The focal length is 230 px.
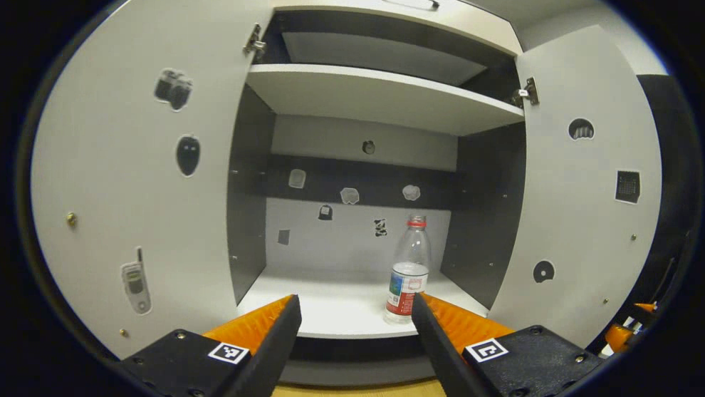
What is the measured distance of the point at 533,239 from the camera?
0.922ft

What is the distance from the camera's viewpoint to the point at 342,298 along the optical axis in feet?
1.451

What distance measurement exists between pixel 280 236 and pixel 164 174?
1.433ft

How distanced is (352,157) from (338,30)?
1.140ft

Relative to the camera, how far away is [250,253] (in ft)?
1.385

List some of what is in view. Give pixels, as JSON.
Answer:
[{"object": "clear plastic bottle", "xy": [407, 271]}, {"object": "handle", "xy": [409, 0]}]

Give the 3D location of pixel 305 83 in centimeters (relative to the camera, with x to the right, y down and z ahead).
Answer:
(-7.7, -20.9, 31.7)

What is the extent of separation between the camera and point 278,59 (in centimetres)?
38.6

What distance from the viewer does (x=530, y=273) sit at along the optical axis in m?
0.269

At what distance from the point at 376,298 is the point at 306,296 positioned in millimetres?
149

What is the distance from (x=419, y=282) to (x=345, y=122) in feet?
1.473

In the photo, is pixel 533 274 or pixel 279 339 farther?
pixel 533 274

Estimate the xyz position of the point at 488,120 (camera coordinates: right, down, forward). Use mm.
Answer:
(278, -178, 380)

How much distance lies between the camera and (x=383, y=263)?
586mm

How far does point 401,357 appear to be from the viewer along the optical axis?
420mm

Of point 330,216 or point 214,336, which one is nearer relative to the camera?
point 214,336

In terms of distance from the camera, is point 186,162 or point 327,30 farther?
point 327,30

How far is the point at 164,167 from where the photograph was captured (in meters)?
0.137
